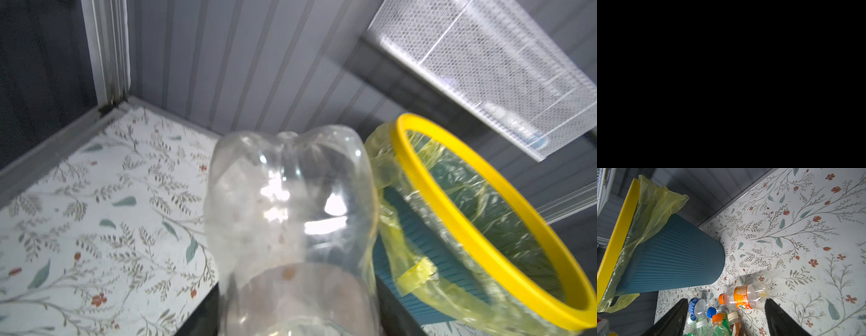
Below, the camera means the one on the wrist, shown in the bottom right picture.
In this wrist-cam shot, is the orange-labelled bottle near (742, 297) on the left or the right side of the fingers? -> Right.
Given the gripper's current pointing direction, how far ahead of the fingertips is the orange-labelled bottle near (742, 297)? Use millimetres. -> About 104 mm.
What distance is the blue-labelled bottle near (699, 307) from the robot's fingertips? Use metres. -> About 0.309 m.
